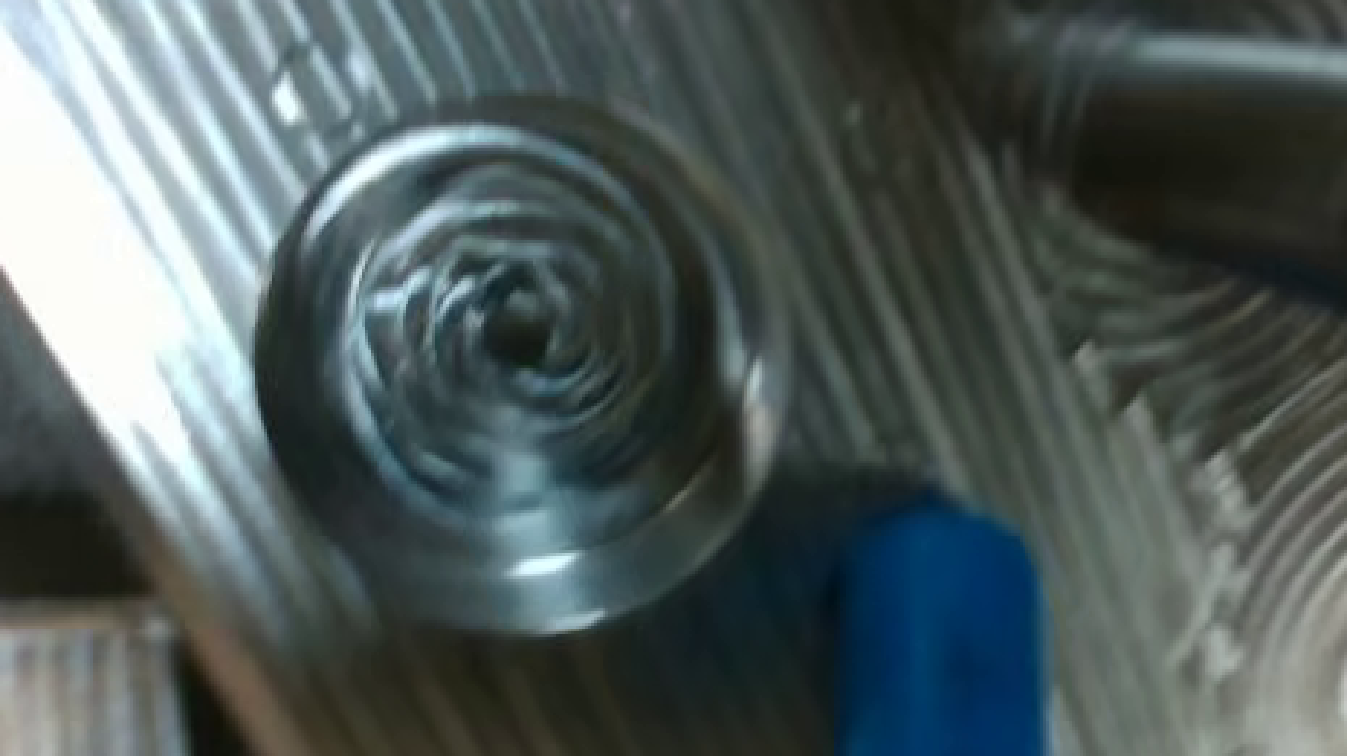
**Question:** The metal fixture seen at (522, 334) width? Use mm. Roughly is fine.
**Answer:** roughly 40 millimetres

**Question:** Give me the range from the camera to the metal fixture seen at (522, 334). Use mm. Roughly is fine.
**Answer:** It's 142 millimetres away.

